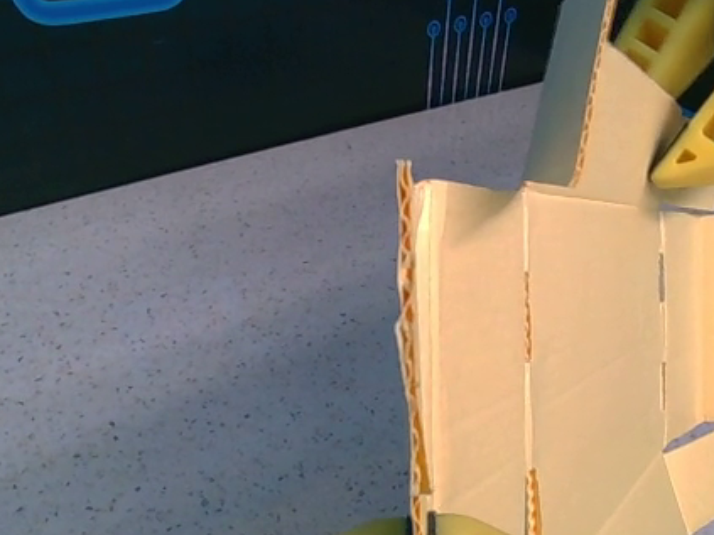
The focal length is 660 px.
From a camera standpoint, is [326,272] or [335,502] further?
[326,272]

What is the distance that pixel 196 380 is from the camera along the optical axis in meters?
0.431

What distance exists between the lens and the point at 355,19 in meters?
0.666

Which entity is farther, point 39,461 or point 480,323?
point 39,461

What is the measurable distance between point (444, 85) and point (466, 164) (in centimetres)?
15.2

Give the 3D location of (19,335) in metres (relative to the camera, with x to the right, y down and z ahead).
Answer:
(-0.229, 0.047, 0.464)

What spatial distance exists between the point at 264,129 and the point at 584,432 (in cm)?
55.5

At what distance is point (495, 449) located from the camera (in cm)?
13.1

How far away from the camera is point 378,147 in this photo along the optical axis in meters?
0.686

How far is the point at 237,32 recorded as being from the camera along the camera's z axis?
0.611 metres

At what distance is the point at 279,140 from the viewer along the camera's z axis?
2.260ft

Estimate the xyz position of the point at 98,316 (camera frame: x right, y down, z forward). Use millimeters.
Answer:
(-182, 35, 480)

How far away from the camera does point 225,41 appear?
0.609m

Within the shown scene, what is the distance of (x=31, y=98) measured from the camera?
1.803 feet

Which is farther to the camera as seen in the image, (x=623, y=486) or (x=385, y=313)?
(x=385, y=313)

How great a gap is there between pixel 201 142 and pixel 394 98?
22.1 centimetres

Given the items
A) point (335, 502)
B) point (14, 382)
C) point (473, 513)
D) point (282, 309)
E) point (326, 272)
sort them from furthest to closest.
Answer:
point (326, 272)
point (282, 309)
point (14, 382)
point (335, 502)
point (473, 513)

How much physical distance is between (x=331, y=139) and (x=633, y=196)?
0.513m

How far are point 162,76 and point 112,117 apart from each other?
0.056 m

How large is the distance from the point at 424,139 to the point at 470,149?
50mm

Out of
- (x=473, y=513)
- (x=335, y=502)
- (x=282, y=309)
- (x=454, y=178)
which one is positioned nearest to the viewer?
(x=473, y=513)

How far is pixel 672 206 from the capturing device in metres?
0.251

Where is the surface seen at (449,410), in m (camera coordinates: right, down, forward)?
(0.017, 0.026, 0.117)
